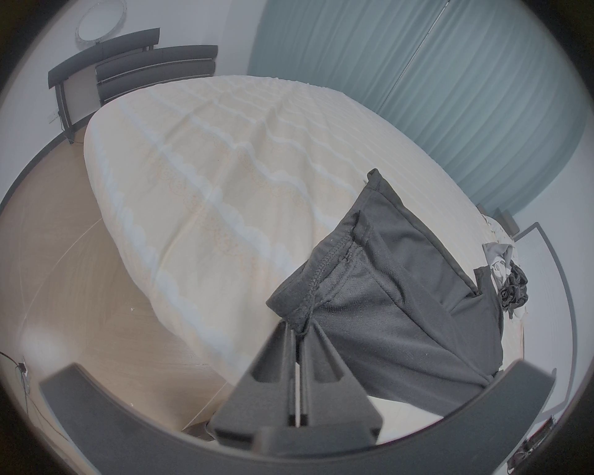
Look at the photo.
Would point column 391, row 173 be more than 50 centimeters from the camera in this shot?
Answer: No
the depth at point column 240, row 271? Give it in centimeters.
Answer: 11.0 centimeters
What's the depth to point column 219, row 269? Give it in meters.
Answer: 0.105 meters
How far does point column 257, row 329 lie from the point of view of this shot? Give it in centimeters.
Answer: 9.6 centimeters
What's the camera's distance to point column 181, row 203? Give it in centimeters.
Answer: 11.9 centimeters
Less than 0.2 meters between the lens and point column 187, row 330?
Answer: Yes
